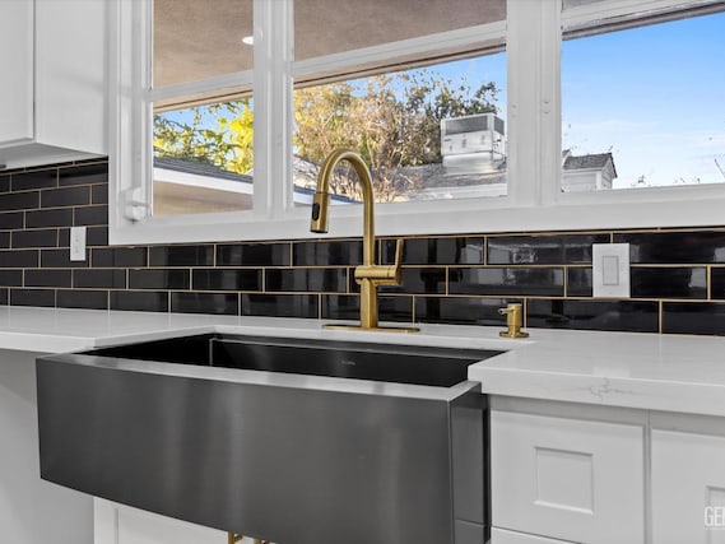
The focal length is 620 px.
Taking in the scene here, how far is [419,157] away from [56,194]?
56.3 inches

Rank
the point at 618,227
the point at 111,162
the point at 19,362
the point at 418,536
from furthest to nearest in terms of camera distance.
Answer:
the point at 111,162, the point at 19,362, the point at 618,227, the point at 418,536

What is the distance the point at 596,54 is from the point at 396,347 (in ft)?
2.85

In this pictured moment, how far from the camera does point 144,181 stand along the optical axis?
2.18 m

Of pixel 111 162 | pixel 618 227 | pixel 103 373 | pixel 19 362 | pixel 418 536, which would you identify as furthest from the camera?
pixel 111 162

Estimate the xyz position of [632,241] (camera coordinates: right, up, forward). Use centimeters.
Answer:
(60, 7, 139)

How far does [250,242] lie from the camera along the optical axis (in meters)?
1.90

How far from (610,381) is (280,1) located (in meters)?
1.60

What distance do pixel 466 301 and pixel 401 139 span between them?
0.51 m

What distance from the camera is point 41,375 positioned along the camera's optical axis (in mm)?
1056

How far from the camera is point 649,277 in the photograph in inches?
54.3

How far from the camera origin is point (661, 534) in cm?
74

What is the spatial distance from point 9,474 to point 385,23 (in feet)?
5.46

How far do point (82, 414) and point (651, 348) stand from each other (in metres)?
0.99

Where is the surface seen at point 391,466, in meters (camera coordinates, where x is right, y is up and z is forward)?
(0.04, -0.23, 0.74)

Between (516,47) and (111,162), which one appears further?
(111,162)

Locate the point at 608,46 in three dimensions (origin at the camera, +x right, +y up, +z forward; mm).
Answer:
(592, 543, 1503)

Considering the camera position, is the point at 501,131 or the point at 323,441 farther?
the point at 501,131

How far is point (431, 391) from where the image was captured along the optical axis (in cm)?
77

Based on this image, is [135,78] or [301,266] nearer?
[301,266]

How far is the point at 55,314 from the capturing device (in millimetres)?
1998

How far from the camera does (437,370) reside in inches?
50.3

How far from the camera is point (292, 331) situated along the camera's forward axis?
57.1 inches
